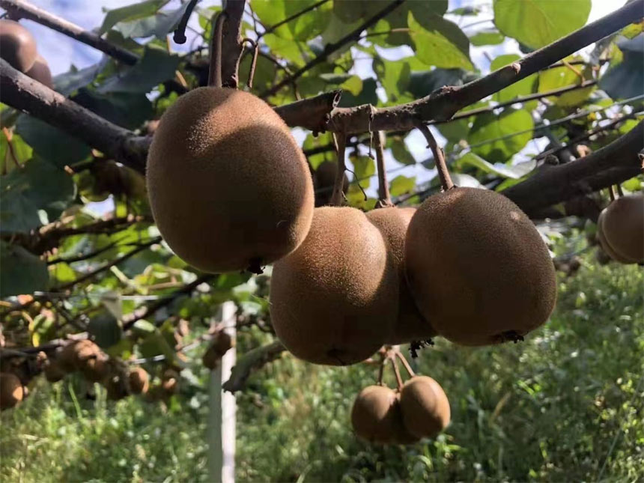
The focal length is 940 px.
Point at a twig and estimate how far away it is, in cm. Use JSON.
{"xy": [382, 171], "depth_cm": 47.1}
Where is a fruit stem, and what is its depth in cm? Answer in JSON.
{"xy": [216, 50], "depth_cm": 40.6}
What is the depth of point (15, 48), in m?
0.62
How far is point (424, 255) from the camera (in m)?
0.41
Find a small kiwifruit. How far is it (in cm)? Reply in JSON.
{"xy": [228, 181], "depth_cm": 36.5}
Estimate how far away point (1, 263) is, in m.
0.67
